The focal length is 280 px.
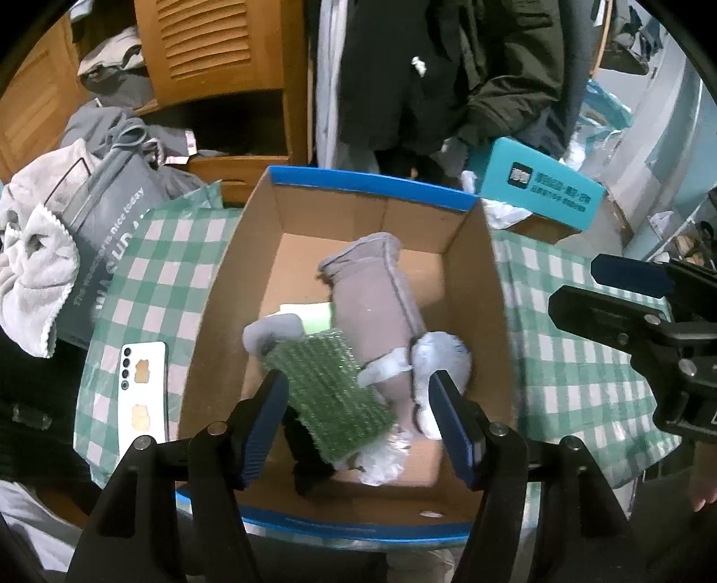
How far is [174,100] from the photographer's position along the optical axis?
1.459 feet

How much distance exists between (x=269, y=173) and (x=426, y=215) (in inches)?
6.79

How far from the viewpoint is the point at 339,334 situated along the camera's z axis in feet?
0.803

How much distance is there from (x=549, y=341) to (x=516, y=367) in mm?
79

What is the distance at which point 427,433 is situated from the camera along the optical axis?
8.30 inches

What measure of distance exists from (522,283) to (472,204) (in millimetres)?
148

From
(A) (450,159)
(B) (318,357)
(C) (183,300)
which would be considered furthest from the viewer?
(A) (450,159)

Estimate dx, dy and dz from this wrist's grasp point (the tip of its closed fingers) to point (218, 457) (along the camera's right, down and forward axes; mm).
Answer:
(-39, 9, -69)

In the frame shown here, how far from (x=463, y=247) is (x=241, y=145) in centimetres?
90.3

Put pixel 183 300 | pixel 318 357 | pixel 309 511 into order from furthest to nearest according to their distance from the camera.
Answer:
pixel 183 300 → pixel 318 357 → pixel 309 511

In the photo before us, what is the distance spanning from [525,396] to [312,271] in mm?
291

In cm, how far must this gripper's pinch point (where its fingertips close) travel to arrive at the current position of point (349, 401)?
8.1

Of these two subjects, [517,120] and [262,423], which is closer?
[262,423]

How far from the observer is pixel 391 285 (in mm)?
263

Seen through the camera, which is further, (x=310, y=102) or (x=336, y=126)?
(x=310, y=102)

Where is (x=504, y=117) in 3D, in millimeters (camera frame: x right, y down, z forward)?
(263, -329, 355)

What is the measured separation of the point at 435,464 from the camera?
0.775 feet

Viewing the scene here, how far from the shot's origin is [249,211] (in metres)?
0.229

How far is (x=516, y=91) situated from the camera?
0.326 m

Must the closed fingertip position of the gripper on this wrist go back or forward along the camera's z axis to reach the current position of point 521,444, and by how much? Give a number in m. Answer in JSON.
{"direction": "back", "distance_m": 0.067}

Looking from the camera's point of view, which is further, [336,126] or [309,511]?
[336,126]

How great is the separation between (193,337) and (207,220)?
0.572 ft

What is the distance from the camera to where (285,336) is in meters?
0.239

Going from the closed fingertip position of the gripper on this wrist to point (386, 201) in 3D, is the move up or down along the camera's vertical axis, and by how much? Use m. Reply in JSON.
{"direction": "up", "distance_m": 0.140}

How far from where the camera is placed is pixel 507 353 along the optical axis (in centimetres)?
17.8

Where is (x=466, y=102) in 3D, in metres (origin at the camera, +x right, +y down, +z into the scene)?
(0.234, -0.427, 0.437)

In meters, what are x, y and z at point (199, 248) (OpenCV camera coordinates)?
(-0.219, -0.075, 0.333)
